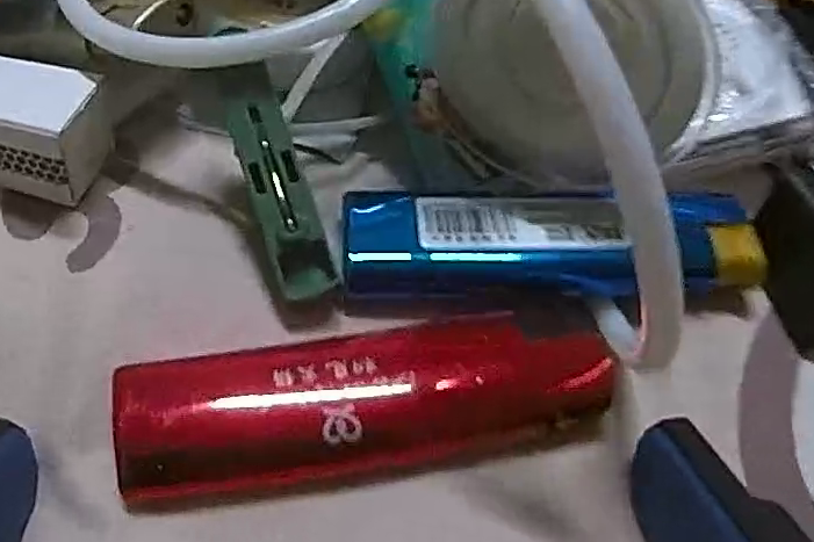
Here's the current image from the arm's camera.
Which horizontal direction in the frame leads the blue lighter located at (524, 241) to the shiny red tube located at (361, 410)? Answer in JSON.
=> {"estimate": "left"}
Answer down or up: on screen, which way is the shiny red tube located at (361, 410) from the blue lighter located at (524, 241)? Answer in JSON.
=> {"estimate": "down"}
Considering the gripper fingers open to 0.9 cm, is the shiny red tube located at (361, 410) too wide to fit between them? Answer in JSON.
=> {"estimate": true}
